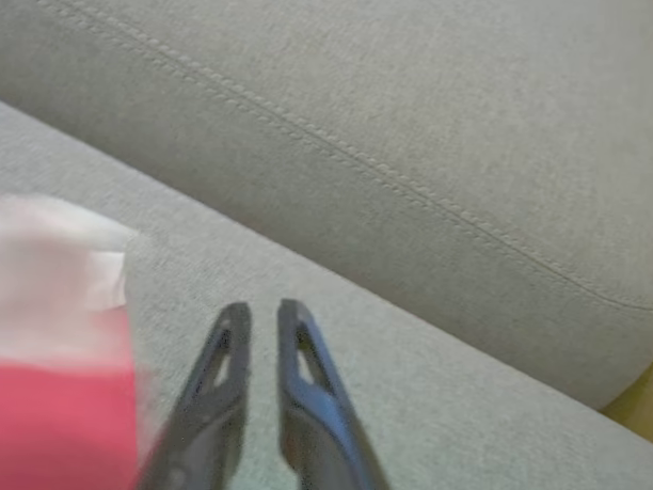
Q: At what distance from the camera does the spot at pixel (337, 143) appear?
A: Around 30.1 cm.
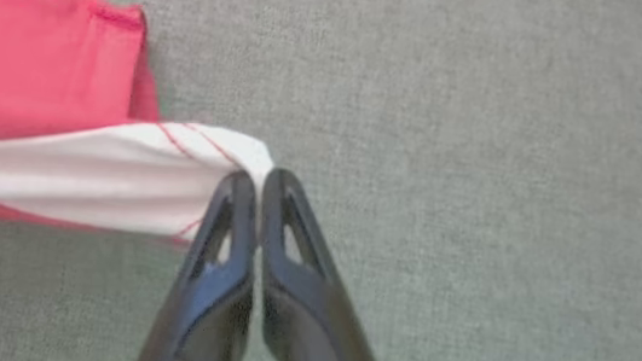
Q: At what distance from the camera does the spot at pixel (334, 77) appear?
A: Around 21.7 cm.
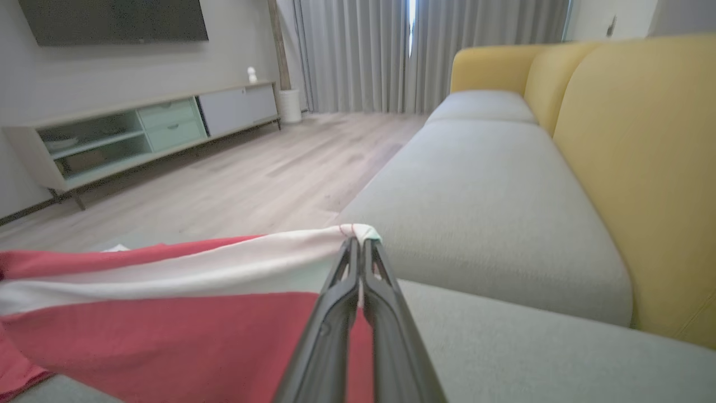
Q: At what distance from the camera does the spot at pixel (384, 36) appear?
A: Around 311.3 cm.
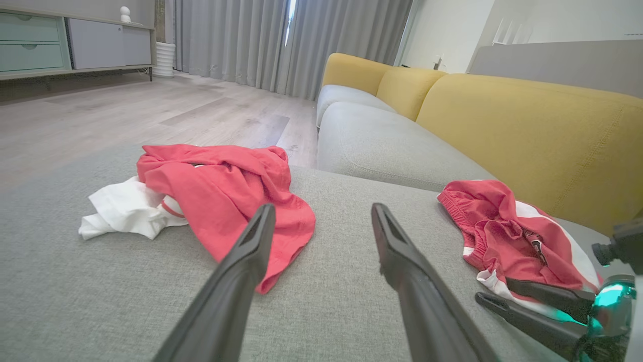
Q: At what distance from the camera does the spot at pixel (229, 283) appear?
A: Around 6.8 cm.
